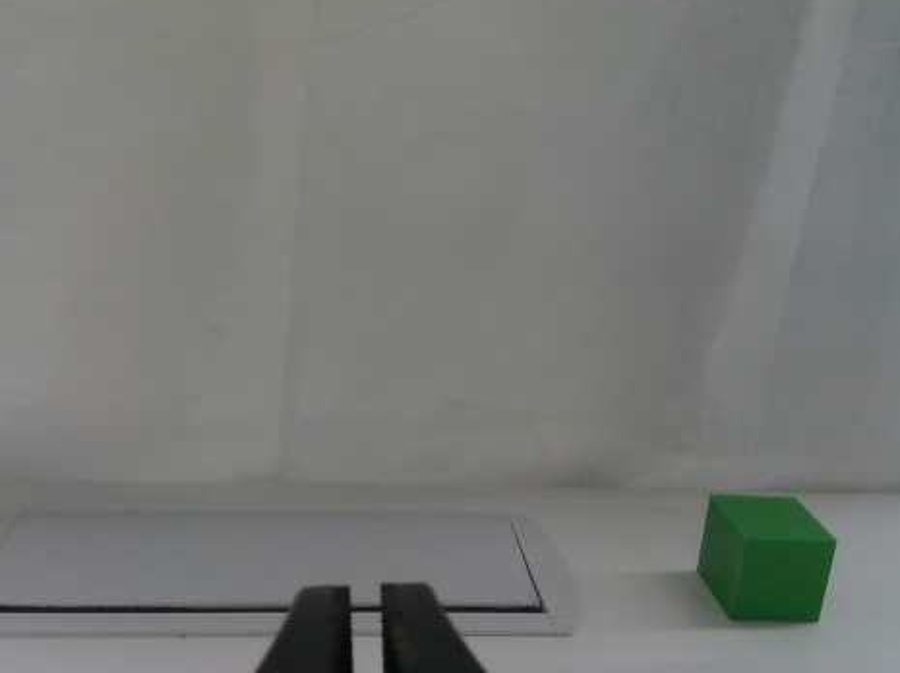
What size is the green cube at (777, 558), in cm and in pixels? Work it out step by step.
True size ≈ 6.5 cm
Edge pixels: (700, 556), (831, 561)
Size in pixels = √((831 − 700)² + (561 − 556)²) = 131 px
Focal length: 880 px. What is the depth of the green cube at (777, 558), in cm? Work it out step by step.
Distance from the camera = focal length × true size / size in pixels = 880 × 6.5 / 131 = 43.7 cm
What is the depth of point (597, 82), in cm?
50.9
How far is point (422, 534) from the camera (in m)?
0.517
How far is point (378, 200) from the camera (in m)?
0.522
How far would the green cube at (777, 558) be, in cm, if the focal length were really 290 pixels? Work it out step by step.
Distance from the camera = focal length × true size / size in pixels = 290 × 6.5 / 131 = 14.4 cm
